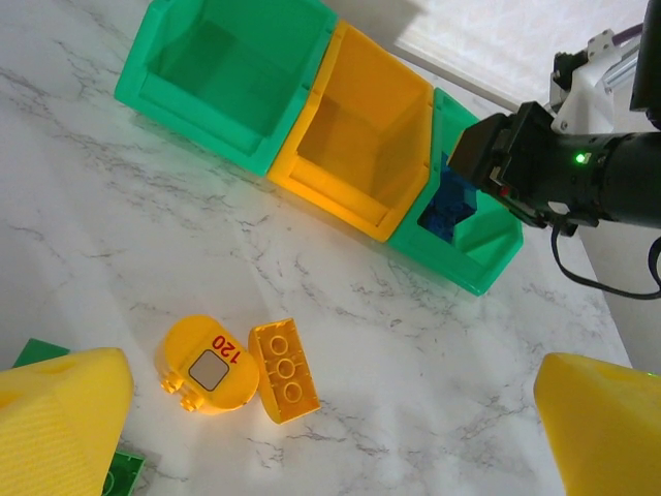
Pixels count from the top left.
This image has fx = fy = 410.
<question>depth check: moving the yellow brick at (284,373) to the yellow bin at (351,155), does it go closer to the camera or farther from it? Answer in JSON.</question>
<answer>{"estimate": "farther"}</answer>
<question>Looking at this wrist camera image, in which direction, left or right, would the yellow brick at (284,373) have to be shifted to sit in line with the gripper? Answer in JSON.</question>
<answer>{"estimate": "right"}</answer>
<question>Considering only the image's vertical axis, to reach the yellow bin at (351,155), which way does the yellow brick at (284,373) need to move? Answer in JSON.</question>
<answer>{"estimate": "up"}</answer>
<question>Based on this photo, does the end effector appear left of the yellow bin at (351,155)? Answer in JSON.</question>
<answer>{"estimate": true}</answer>
